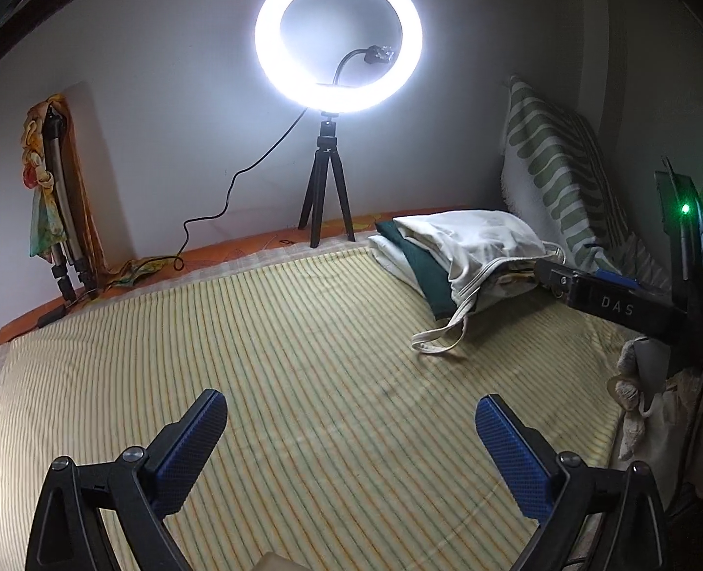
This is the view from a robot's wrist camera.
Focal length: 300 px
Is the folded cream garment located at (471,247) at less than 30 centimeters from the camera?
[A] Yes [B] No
B
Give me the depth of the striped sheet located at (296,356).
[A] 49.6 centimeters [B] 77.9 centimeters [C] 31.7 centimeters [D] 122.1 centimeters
C
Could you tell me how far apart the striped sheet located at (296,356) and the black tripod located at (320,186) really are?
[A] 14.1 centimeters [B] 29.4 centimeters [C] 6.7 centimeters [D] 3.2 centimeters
B
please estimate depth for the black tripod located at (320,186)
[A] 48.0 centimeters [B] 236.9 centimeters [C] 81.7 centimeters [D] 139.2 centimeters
A
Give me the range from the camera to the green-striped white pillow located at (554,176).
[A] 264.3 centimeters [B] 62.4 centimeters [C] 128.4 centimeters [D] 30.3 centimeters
B
